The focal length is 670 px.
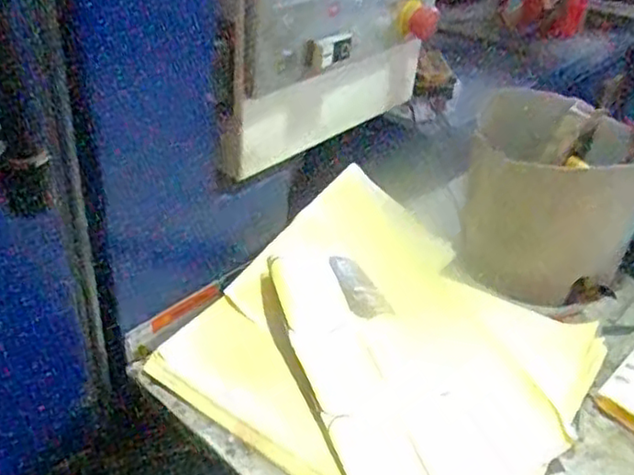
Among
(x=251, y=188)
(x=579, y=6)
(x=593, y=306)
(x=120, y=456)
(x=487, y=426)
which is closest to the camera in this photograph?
(x=120, y=456)

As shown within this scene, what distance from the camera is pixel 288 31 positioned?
0.697 meters

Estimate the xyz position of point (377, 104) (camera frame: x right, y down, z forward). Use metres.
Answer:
(0.082, -0.182, 0.915)

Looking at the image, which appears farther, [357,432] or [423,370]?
[423,370]

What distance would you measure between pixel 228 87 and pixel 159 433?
35.5cm

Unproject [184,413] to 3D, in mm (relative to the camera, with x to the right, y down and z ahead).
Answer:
(-134, 178, 673)

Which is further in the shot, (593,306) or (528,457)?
(593,306)

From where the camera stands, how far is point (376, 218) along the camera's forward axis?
0.898m

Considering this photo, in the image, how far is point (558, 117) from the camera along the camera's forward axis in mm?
879

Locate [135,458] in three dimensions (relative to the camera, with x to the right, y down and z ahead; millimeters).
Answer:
(-166, 202, 605)

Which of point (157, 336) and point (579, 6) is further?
point (579, 6)

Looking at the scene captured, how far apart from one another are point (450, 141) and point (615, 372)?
69.1cm

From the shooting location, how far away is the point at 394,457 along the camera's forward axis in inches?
25.26

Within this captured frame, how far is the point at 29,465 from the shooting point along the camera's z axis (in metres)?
0.580

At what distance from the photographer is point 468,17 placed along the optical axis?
2268mm

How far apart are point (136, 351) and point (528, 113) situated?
22.88 inches

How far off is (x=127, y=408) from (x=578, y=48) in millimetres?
1585

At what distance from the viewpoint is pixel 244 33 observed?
675mm

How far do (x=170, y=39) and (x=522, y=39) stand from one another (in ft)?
4.674

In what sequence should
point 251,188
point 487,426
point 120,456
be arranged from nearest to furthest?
point 120,456 < point 487,426 < point 251,188

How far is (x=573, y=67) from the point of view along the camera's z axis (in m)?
1.747

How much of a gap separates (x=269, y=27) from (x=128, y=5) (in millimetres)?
244

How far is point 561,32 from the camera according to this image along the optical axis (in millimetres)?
1785
